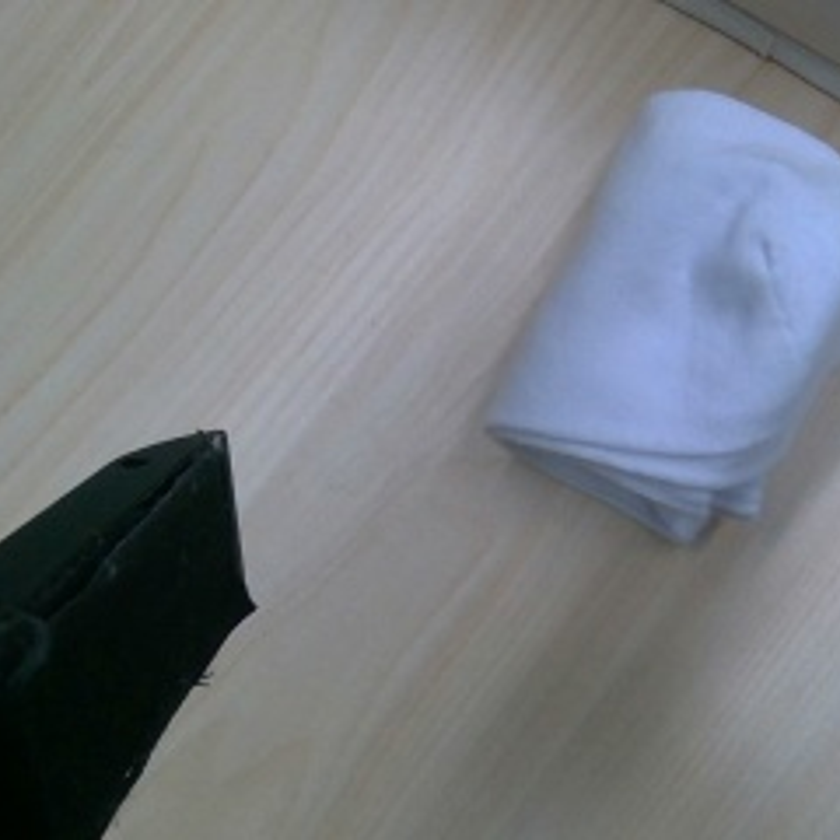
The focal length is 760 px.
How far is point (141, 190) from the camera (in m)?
0.232
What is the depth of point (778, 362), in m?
0.155
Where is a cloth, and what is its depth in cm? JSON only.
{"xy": [705, 316], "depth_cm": 16.1}
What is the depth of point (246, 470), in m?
0.212
